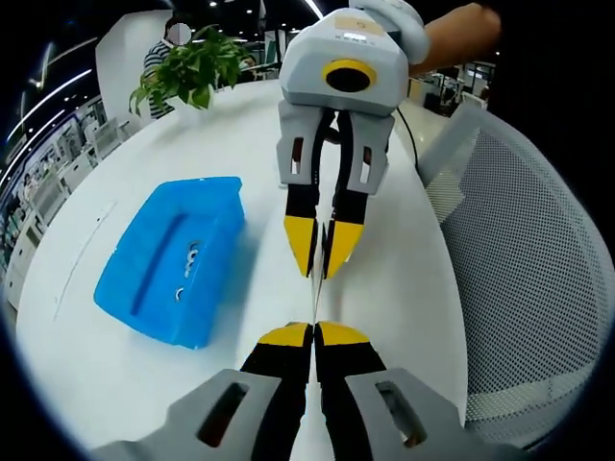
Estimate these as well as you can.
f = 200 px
Looking at this photo, what's the depth of the tweezers @ (314, 301) (centimetres)?
=> 16.3cm.
which one closer to camera, the spot at (280, 157) or the spot at (176, 283)?
=> The spot at (280, 157).
How far is the spot at (352, 263) from me, looking through this camera (centimetres)?
=> 18.9cm.
So how far away from us is the spot at (162, 145) in this picture (centimetres)?
=> 44.1cm.
How far do you reckon the spot at (280, 157) is from the tweezers @ (314, 301) (centimetres)?
=> 11.7cm.
